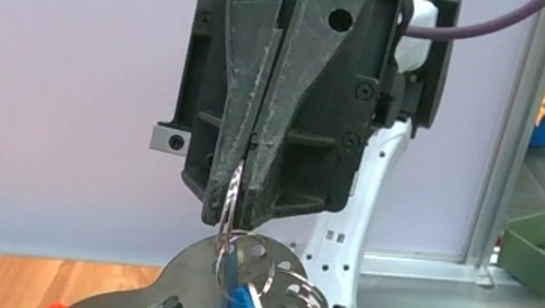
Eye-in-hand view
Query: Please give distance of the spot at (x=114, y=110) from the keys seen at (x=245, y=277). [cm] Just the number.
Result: 70.1
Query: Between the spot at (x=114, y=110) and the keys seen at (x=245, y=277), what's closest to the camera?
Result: keys seen at (x=245, y=277)
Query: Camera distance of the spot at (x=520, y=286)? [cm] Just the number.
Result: 87.3
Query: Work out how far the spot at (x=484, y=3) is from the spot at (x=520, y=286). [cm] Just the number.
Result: 36.9
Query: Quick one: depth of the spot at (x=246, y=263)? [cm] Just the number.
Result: 15.9
